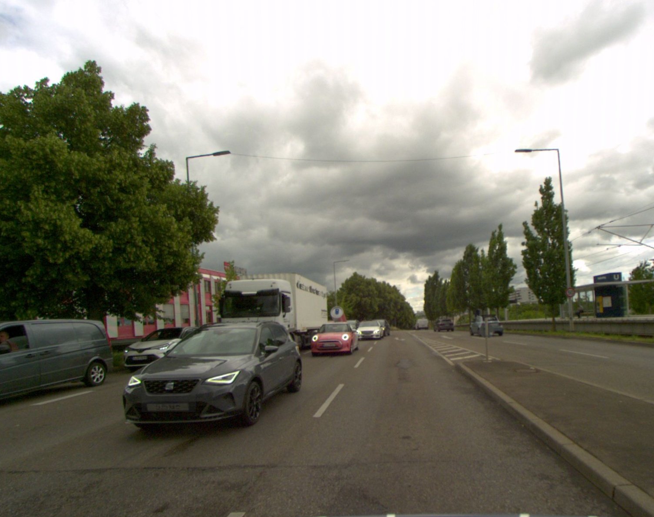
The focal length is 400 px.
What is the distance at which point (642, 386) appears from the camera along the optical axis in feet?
23.2

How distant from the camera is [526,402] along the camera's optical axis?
19.2 feet

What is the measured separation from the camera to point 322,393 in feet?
28.0

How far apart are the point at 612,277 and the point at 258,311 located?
2711 centimetres

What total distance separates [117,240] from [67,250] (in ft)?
6.70

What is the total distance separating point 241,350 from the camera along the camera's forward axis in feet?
28.0

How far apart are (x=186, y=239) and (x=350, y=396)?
12.1m

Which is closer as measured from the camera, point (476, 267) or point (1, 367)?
point (1, 367)

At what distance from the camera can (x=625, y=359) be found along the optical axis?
1097 cm

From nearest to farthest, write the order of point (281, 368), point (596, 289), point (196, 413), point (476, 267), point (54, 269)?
point (196, 413), point (281, 368), point (54, 269), point (596, 289), point (476, 267)

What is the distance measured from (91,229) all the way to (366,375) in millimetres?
13437

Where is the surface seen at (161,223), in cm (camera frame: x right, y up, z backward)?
(-591, 117, -1635)

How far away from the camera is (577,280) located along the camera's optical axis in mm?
23904

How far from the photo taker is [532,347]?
52.1ft

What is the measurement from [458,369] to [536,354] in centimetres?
542

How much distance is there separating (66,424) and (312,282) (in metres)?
14.5

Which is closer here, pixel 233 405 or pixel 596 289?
pixel 233 405

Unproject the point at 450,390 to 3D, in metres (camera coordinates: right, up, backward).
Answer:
(2.70, -2.82, -7.95)

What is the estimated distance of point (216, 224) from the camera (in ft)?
64.4

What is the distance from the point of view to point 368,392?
27.8ft

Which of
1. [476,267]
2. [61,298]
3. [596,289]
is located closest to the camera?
[61,298]

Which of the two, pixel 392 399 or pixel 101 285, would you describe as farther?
pixel 101 285

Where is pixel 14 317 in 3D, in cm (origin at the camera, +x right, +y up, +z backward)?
(-1028, -213, -1514)
